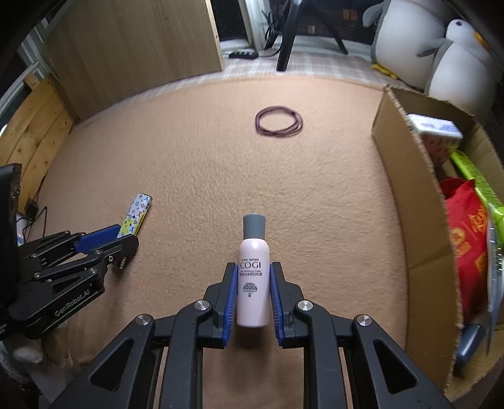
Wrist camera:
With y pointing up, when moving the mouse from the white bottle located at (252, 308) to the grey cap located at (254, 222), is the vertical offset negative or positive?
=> positive
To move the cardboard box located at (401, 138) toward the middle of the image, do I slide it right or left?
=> left
